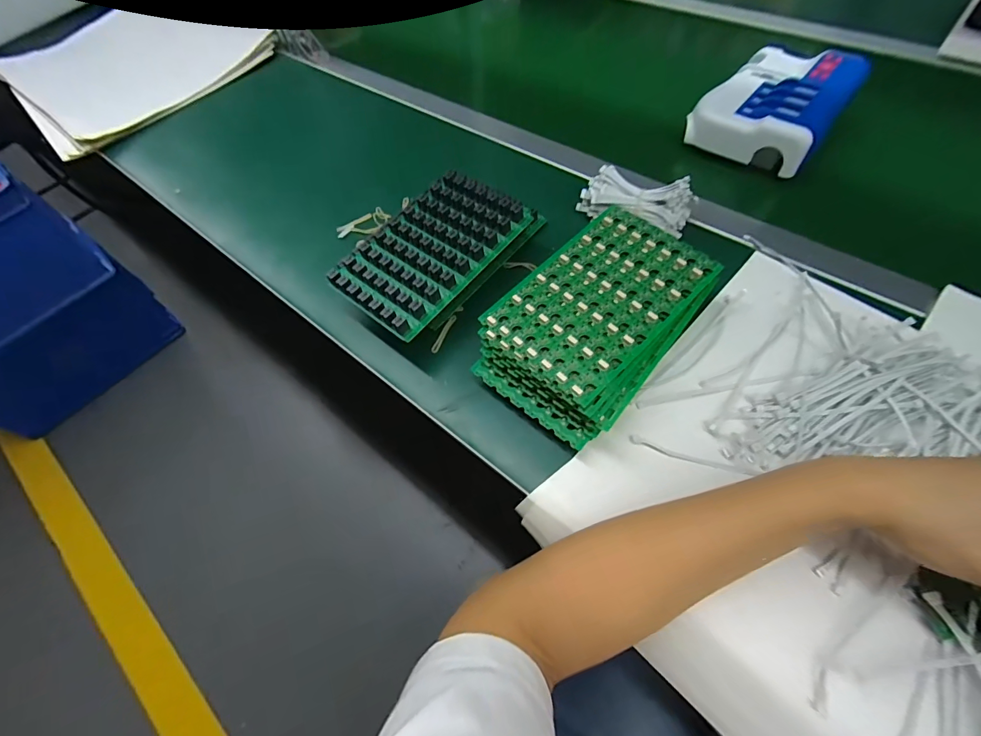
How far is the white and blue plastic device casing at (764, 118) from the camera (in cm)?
51.2
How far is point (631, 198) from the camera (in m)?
0.438
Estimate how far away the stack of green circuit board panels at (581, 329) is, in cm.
38.3
